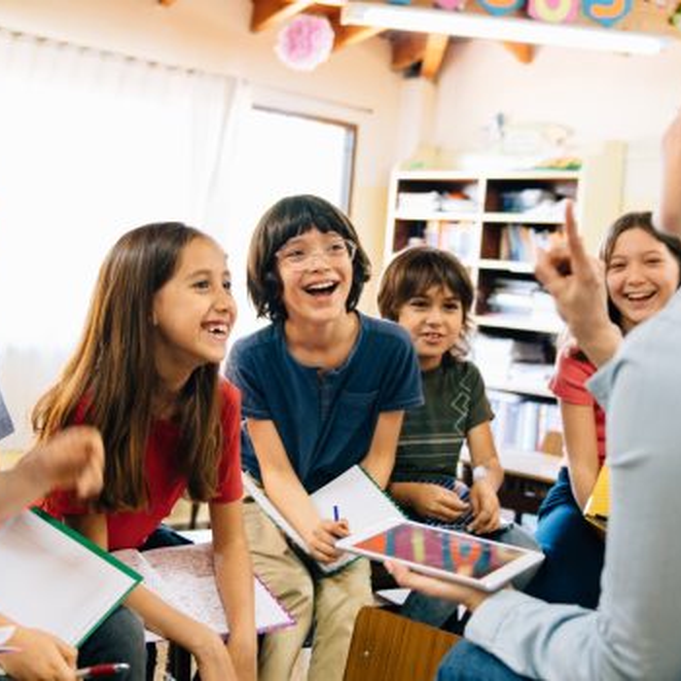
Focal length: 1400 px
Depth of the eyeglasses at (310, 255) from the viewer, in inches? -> Around 86.9 inches.
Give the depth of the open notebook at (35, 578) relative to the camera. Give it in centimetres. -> It's 166.5 centimetres away.
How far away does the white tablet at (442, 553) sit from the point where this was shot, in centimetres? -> 158.9 centimetres, roughly.
